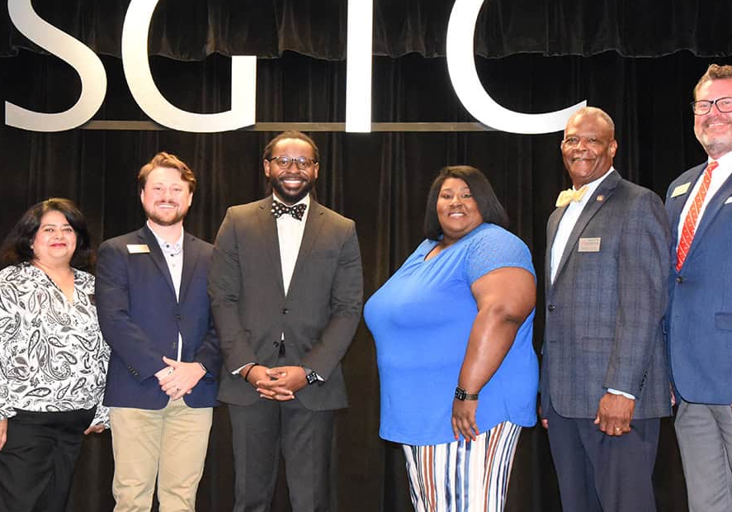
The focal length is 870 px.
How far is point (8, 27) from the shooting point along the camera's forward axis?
15.5 feet

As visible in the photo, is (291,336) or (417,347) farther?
(291,336)

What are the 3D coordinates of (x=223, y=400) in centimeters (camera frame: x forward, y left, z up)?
(348, 57, -58)

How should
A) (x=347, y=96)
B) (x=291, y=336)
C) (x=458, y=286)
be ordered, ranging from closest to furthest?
(x=458, y=286) < (x=291, y=336) < (x=347, y=96)

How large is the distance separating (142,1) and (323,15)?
3.19 feet

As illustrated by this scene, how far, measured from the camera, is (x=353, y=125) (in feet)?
15.2

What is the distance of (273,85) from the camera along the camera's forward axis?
17.0ft

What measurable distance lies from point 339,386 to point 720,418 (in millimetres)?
1418

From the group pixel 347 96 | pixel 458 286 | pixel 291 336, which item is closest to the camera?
pixel 458 286

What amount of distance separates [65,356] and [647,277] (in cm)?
213

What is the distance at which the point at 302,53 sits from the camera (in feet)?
15.8

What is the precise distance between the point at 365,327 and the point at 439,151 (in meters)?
1.12

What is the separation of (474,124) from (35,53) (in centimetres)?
263

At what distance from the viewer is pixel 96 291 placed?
11.6ft

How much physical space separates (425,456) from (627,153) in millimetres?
2900

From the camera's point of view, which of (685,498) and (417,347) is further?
(685,498)

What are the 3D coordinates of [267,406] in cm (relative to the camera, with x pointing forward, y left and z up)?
(347, 39, -60)

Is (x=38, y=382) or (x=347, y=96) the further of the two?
(x=347, y=96)

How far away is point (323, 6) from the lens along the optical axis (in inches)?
189

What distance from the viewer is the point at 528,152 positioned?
5111 millimetres

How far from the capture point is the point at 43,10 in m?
4.76

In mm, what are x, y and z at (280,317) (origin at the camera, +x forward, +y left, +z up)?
(3512, 347, -249)

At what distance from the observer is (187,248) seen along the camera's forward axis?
3.77 meters
